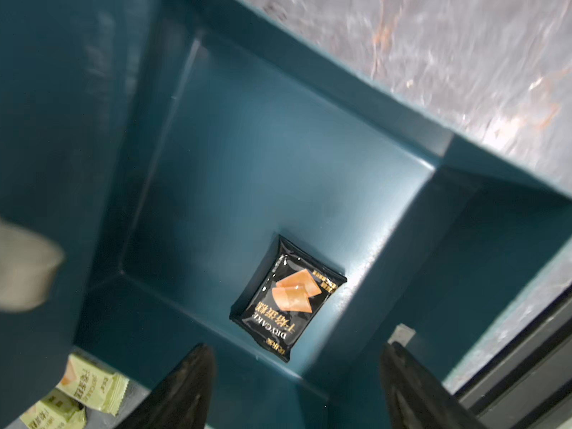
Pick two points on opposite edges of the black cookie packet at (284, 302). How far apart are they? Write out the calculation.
Real size ≈ 7.2 cm
Opposite edges: (258, 343), (313, 258)
Size in the image = √((313 − 258)² + (343 − 258)²) = 101 px
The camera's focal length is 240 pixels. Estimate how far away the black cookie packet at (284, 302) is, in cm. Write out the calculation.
Depth = focal length × real size / size in the image = 240 × 7.2 / 101 = 17.1 cm
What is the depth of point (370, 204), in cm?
15.7
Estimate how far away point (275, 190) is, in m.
0.17
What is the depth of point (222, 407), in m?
0.15
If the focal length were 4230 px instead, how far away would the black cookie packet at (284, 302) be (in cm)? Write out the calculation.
Depth = focal length × real size / size in the image = 4230 × 7.2 / 101 = 301.5 cm
